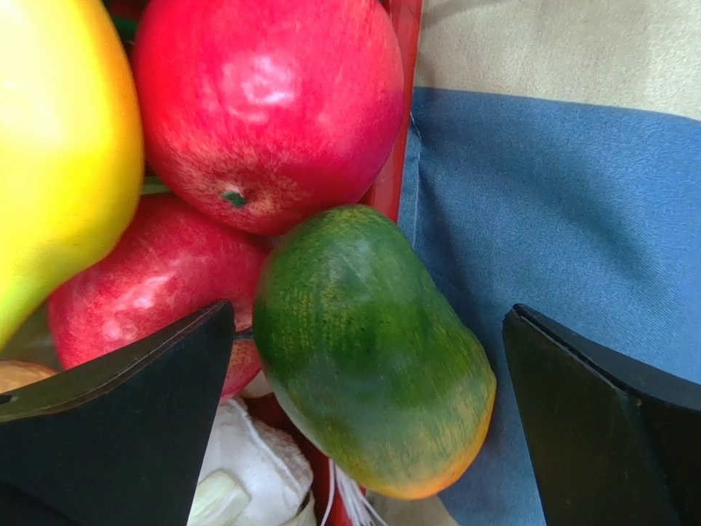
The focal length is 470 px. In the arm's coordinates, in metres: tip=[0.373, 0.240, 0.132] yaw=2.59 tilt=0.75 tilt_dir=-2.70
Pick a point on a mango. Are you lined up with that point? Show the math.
Mango: pixel (377, 384)
Where the gripper would land if lowered vertically: (364, 315)
Offset right in the image ≈ -0.010 m, after correcting for the viewing angle (in raw pixels, the point is right of the landing spot)
Offset up in the image ≈ -0.006 m
Image right, in the arm's axes = (cos(yaw), sin(yaw)) = (cos(2.59), sin(2.59)) = (-0.852, 0.524)
Image up, in the arm's axes = (-sin(yaw), cos(yaw)) = (-0.524, -0.852)
Move = offset right · image right + offset up · image up = -0.010 · (-0.852, 0.524) + (-0.006) · (-0.524, -0.852) = (0.012, 0.000) m
Goal = tip + move = (0.373, 0.240) + (0.012, 0.000) = (0.385, 0.240) m
Length of the move = √(0.012² + 0.000²) = 0.012 m
Lined up (within 0.02 m)? 0.012 < 0.02, so yes
